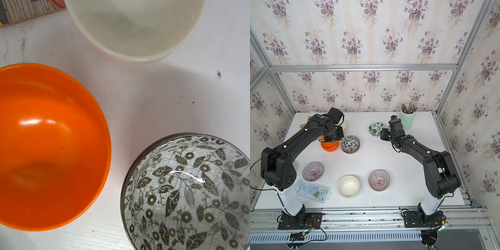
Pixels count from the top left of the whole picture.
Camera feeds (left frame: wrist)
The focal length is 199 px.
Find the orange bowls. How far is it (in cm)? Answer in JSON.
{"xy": [29, 147], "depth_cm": 18.8}
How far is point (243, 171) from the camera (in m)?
0.17
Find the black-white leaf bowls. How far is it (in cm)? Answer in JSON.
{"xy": [192, 202], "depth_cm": 21.2}
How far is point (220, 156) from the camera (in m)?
0.18
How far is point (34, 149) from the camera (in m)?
0.19
